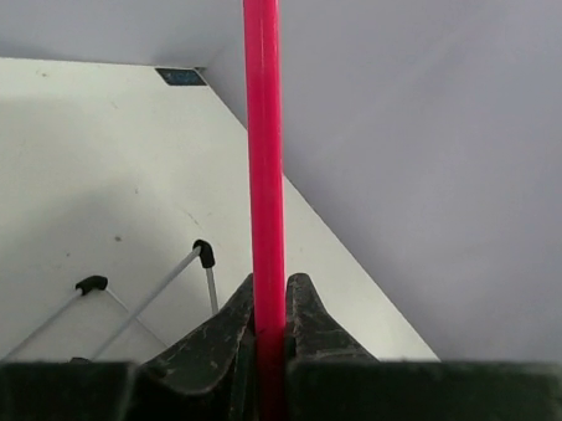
(1) How far is point (x=407, y=376) from where the picture was taken? In m, please.
Solution: Looks like 0.033 metres.
(2) Could you estimate how far point (x=352, y=266) is from the camera? In m, please.
Solution: The depth is 0.764 metres.
(3) Tell me the distance from the viewpoint to point (x=78, y=167). In m, please.
Solution: Its depth is about 0.468 metres.
(4) I'd like to know the distance between point (x=78, y=167) and point (x=515, y=101). In m, please.
Solution: Looks like 0.585 metres.
(5) Estimate the distance between the camera and point (x=515, y=101). In m, please.
Solution: I'd say 0.690 metres.
(6) Along the viewing direction, how far away is point (x=293, y=107)? In m, please.
Solution: 0.811 metres, roughly.
(7) Where along the depth axis is point (x=431, y=308), counting from the camera? In m, please.
Solution: 0.803 metres.
